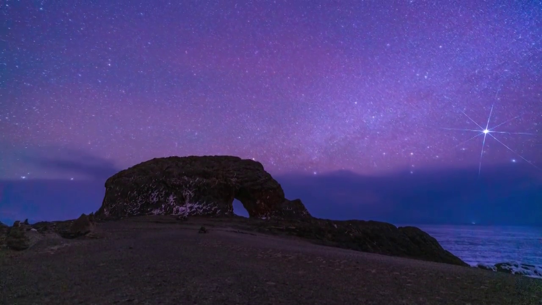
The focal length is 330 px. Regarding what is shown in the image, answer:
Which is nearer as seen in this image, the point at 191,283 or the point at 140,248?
the point at 191,283

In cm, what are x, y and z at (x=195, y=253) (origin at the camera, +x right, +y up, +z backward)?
(-176, -236, -776)

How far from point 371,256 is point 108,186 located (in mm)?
16779

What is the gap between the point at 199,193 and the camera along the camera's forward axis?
20250 millimetres

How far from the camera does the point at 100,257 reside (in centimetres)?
731

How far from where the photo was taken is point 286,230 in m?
15.6

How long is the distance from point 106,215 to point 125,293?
50.5 feet

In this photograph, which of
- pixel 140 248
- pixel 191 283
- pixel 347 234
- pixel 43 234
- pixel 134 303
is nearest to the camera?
pixel 134 303

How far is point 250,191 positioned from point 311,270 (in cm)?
1565

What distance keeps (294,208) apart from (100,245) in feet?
46.6

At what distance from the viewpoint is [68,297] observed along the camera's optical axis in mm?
4695

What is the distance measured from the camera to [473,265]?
2205 cm

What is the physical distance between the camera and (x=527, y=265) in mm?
18312

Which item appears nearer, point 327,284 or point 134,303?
point 134,303

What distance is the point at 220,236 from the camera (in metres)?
11.1

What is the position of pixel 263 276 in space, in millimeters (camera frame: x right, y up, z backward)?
(-136, -2146, -5762)

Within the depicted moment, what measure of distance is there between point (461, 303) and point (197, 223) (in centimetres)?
1275

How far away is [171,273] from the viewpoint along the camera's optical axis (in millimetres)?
5805

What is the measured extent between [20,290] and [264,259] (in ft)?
14.3

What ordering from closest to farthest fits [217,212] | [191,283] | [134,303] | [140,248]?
1. [134,303]
2. [191,283]
3. [140,248]
4. [217,212]

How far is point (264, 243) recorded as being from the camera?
1031cm

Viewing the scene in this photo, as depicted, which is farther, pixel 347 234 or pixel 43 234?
pixel 347 234

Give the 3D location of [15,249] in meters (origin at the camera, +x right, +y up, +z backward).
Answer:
(-6.34, -2.40, -8.24)
